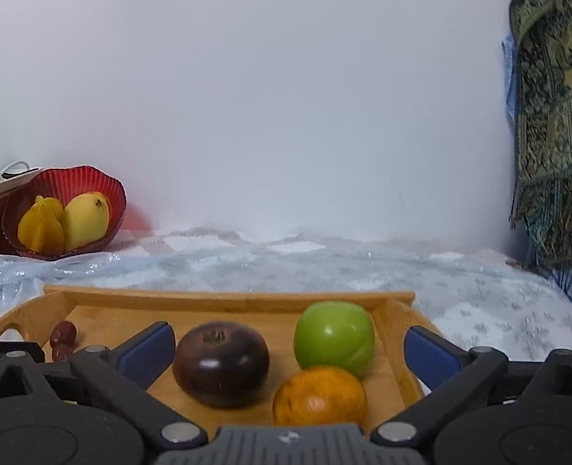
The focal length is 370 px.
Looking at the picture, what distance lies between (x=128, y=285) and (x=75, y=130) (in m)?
0.413

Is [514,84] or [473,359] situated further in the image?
[514,84]

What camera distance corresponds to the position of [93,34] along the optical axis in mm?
566

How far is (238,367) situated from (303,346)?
0.164 feet

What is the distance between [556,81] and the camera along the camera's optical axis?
1.606 ft

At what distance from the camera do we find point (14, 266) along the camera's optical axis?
1.259 feet

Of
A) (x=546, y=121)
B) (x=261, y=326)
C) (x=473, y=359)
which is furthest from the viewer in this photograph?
(x=546, y=121)

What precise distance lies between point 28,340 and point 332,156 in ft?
1.746

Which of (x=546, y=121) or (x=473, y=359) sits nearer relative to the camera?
(x=473, y=359)

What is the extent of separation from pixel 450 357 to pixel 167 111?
2.078 ft

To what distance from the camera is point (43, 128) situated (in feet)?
2.054

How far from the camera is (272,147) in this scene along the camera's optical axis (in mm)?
631

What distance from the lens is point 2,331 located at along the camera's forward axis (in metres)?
0.240

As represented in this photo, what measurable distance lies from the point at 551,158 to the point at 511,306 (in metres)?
0.294

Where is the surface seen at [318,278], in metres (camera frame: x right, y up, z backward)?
(0.038, -0.054, -0.436)

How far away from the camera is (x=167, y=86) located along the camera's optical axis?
0.601 metres

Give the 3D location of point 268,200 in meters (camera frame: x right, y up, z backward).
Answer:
(-0.032, 0.057, -0.660)

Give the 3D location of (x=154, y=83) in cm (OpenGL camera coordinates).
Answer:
(-23.6, 26.7, -60.0)

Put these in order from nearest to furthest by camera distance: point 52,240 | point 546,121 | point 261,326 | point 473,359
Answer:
1. point 473,359
2. point 261,326
3. point 52,240
4. point 546,121

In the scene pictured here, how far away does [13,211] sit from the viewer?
49.1 centimetres

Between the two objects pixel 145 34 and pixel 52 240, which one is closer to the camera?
pixel 52 240

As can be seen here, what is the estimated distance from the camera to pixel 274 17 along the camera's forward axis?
557 mm

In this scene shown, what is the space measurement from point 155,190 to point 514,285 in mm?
613
